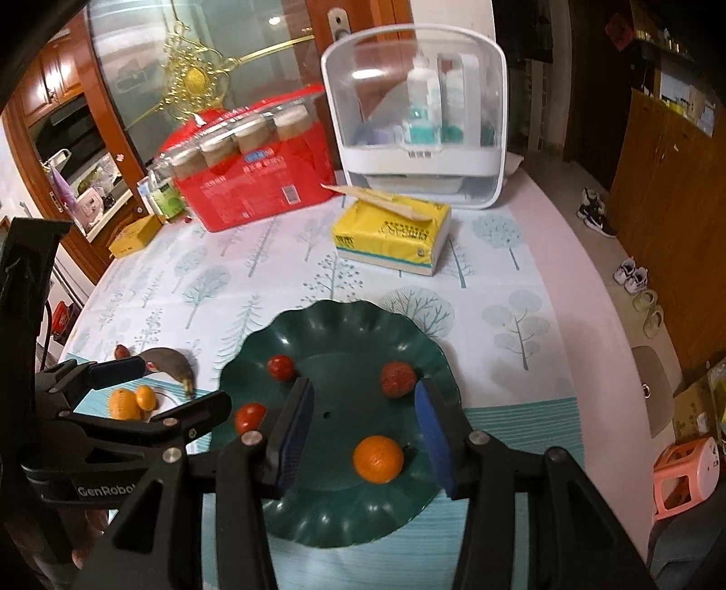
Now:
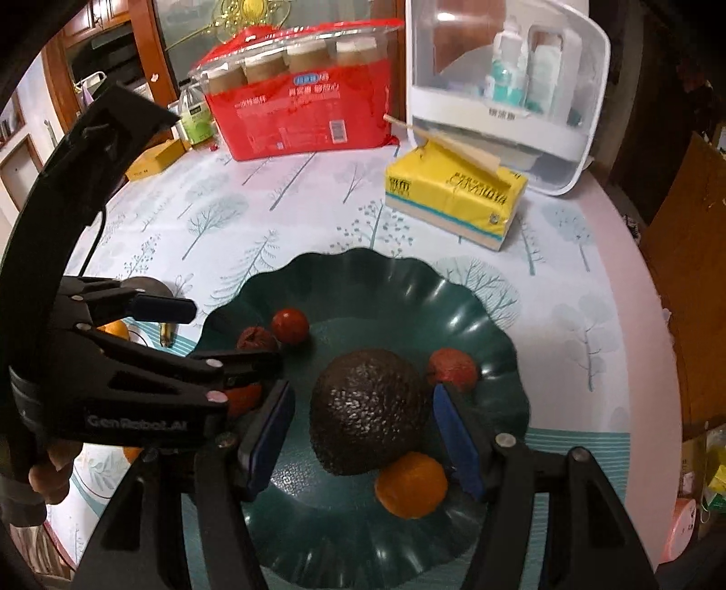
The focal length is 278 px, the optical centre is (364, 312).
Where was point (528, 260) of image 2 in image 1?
[459, 276]
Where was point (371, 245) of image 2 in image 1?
[331, 294]
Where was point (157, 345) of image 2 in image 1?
[183, 400]
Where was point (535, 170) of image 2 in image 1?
[463, 190]
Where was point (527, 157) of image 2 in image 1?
[452, 182]
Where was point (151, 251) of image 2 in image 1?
[157, 324]
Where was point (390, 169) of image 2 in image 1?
[335, 229]
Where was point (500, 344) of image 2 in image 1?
[432, 351]
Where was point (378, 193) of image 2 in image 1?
[331, 247]
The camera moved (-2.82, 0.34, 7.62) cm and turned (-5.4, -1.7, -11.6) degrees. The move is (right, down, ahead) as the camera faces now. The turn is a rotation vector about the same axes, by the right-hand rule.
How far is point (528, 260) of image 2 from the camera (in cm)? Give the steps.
In image 1: (459, 276)
Lens distortion: too large to triangulate
Estimated depth ≈ 23.8 cm
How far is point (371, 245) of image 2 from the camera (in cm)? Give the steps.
In image 1: (331, 294)
Lens distortion: small
Corrected for the turn = (331, 294) rotated by (5.4, 1.7, 11.6) degrees = (346, 262)
Shift in x = 346 − 371 = -25 px
Pixels from centre = 346 − 364 = -18 px
Depth = (focal length × move right − pixels from centre × move ahead) ÷ shift = (278 × (-2.82) − (-18) × 7.62) ÷ (-25) = (-783.96 − (-137.16)) ÷ (-25) = -646.8 ÷ (-25) = 25.9 cm
